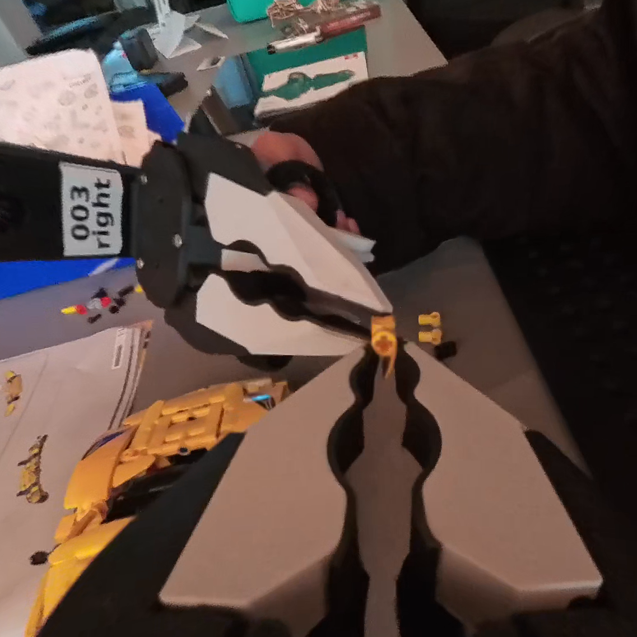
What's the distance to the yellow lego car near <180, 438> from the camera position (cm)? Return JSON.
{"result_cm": 26.5}
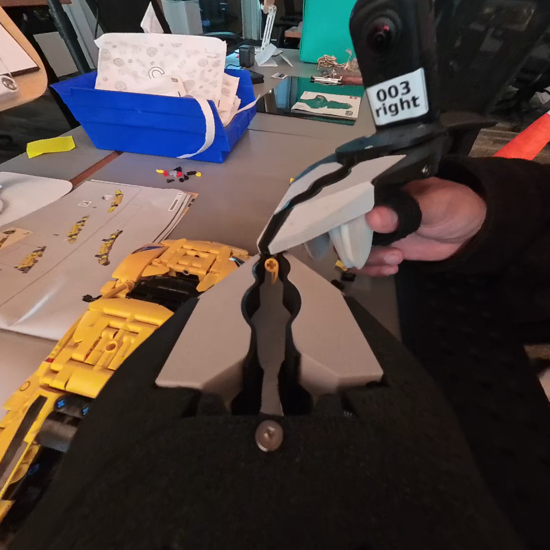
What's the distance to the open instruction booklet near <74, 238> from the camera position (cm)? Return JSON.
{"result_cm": 29.3}
